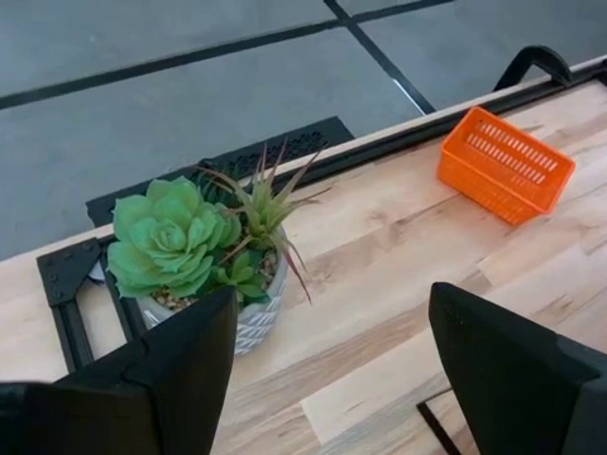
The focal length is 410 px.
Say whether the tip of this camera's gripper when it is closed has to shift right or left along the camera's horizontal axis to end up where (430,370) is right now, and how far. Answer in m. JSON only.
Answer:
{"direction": "right", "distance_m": 0.125}

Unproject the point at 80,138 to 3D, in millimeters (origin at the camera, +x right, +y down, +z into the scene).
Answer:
(-876, -349, 1584)

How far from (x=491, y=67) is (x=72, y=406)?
249.6cm

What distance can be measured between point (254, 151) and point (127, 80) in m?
1.184

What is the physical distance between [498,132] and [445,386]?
14.45 inches

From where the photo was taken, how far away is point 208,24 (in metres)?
2.048

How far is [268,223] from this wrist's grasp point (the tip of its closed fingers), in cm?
20.6

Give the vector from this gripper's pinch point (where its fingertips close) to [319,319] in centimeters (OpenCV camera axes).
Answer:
(0.9, 7.9, 33.4)

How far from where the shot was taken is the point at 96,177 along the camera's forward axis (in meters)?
1.499

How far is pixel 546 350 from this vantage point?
0.069m

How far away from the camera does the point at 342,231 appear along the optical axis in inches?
19.81

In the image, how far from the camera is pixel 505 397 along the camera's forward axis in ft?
0.245

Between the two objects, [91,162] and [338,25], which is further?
[338,25]

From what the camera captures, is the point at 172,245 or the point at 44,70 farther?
the point at 44,70

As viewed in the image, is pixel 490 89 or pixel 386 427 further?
pixel 490 89

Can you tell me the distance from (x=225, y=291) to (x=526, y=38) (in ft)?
9.211

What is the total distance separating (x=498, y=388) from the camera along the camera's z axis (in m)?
0.077

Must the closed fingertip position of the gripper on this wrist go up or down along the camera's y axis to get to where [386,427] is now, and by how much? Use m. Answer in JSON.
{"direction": "down", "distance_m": 0.174}

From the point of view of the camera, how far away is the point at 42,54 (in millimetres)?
1795

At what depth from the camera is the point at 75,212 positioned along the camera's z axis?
4.637ft

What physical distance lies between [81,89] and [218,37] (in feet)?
2.265

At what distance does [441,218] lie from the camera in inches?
21.04

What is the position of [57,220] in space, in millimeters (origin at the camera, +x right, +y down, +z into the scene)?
(-851, -24, 1391)

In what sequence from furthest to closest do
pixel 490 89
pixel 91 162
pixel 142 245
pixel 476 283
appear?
1. pixel 490 89
2. pixel 91 162
3. pixel 476 283
4. pixel 142 245

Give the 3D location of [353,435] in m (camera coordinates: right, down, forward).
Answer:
(0.047, 0.198, 0.386)

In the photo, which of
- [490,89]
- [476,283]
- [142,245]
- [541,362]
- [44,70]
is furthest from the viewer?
[490,89]

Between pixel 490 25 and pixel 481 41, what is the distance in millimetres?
184
